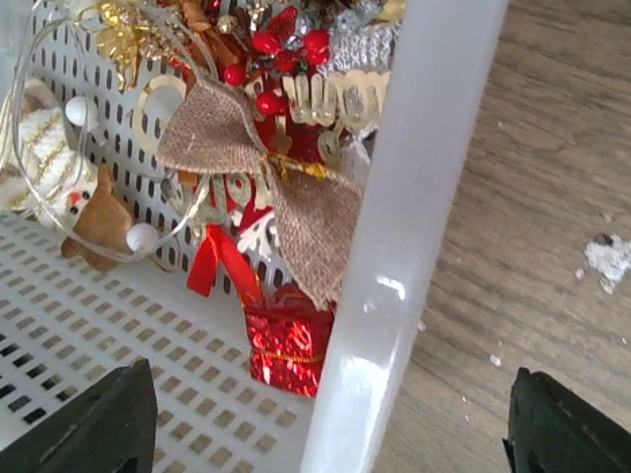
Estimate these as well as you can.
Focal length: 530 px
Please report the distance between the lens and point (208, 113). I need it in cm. roughly 21.6 cm
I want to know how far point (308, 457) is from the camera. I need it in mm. roughly 123 mm
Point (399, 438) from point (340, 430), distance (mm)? roughly 136 mm
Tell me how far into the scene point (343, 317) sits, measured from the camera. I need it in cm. roughly 10.8 cm
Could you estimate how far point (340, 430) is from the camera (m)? roughly 0.115 m
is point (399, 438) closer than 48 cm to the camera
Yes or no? yes
